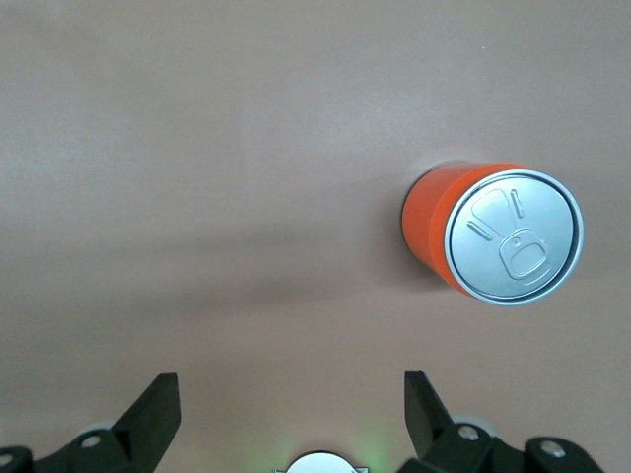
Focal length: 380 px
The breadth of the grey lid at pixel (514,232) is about 0.165 metres.
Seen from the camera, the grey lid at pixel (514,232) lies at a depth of 0.449 metres.
